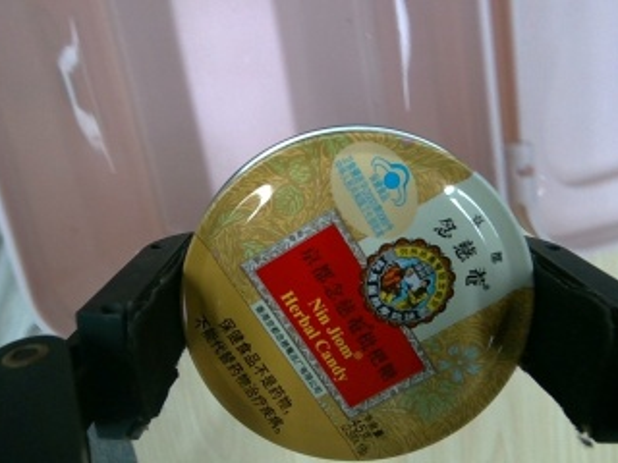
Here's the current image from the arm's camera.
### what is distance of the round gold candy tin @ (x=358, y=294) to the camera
~68mm

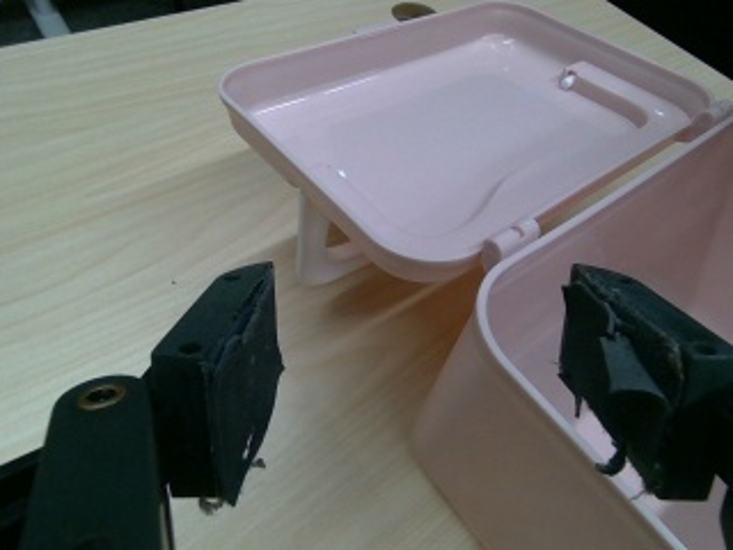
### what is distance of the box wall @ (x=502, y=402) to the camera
~149mm

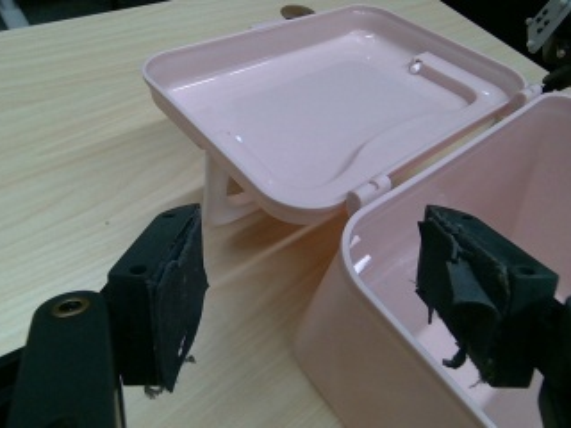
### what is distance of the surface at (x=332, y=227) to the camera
~313mm

